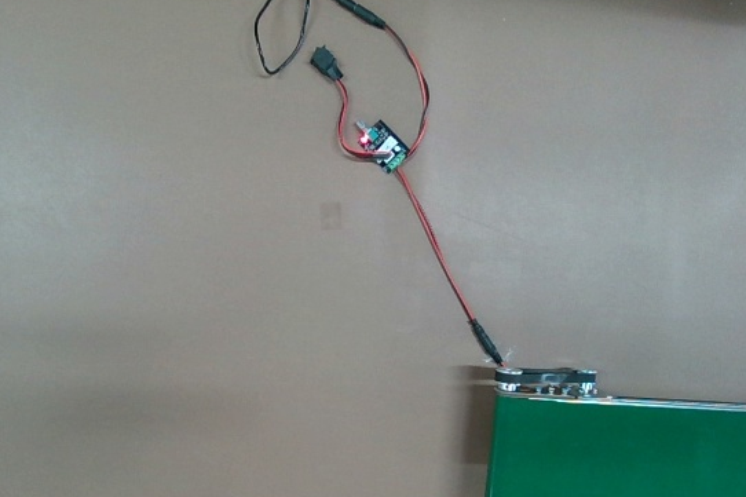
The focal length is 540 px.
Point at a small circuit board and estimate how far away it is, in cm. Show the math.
Position in the image: (379, 138)
Opposite edges: (358, 121), (400, 163)
Size in pixels = sqrt((400 - 358)^2 + (163 - 121)^2) = 59 px
Real size: about 6.5 cm
Depth = focal length * real size / size in pixels = 540 * 6.5 / 59 = 59.5 cm
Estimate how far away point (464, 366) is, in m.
0.620
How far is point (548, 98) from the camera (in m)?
0.590
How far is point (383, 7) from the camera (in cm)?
57.2
